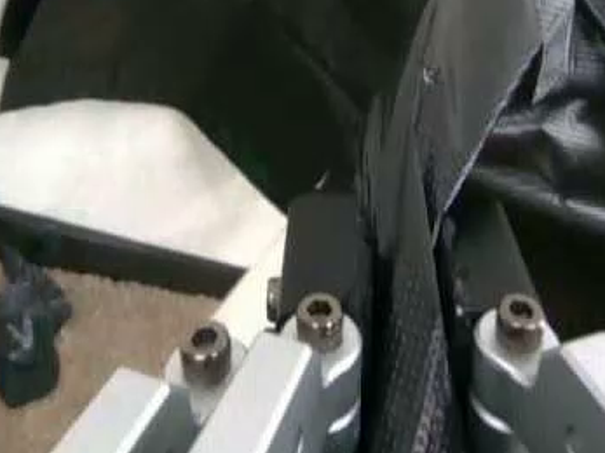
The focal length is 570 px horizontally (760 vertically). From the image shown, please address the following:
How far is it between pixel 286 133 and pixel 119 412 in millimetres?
417

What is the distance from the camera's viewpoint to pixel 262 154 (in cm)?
50.4

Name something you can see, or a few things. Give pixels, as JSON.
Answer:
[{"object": "film", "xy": [410, 338]}]

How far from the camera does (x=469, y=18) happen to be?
0.372 ft

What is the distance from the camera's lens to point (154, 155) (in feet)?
1.65

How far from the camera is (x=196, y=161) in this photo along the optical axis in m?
0.52

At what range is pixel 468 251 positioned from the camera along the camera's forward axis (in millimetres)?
104

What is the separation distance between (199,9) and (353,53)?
0.395 ft

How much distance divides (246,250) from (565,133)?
0.52 metres

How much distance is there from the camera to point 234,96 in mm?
460

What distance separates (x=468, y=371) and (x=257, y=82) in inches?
15.04

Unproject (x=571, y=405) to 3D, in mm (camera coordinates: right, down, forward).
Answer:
(35, 18, 73)

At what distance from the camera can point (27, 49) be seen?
0.40m

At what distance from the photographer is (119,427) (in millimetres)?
75

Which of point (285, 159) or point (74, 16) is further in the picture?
point (285, 159)

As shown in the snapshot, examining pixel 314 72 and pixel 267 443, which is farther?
pixel 314 72

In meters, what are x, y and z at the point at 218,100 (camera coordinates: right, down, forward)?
(-0.067, -0.077, 0.459)

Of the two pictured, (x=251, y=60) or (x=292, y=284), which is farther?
(x=251, y=60)
